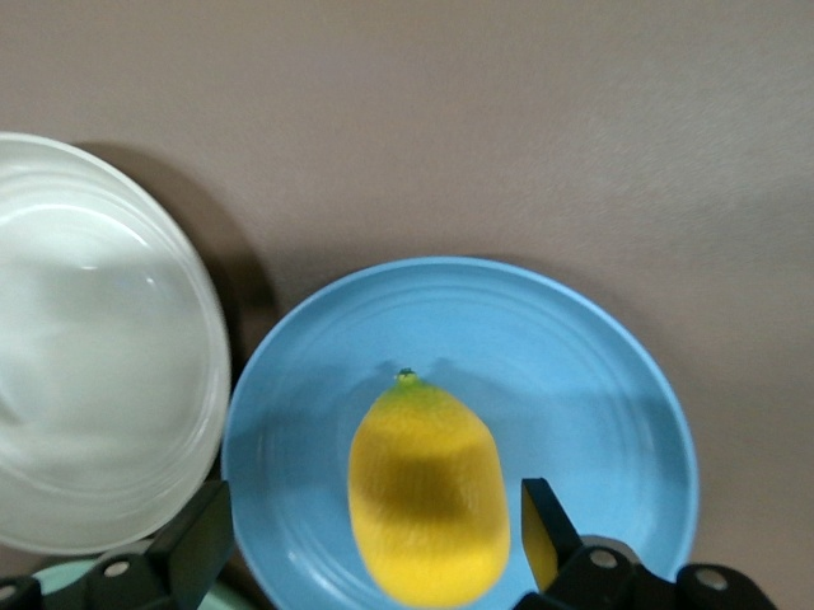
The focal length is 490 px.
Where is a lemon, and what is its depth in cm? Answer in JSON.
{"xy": [430, 496], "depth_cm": 16.7}
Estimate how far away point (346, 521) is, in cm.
23.8
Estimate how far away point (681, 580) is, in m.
0.097
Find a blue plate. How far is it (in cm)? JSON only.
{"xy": [611, 381], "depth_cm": 20.3}
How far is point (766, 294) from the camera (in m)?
0.198
